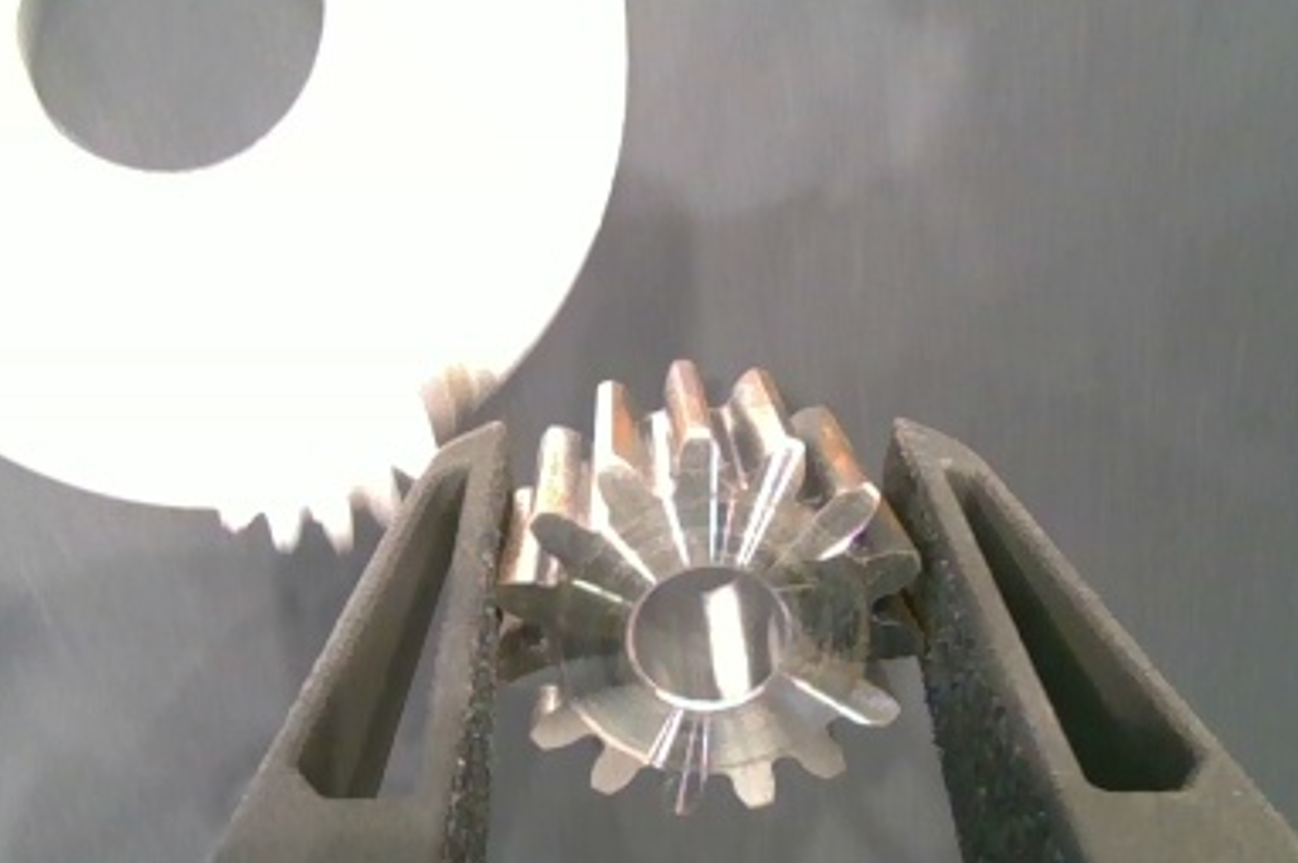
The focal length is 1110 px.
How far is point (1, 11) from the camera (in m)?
0.163
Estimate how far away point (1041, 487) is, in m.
0.193
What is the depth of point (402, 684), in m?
0.093
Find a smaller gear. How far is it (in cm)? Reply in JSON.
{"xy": [708, 548], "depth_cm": 10.2}
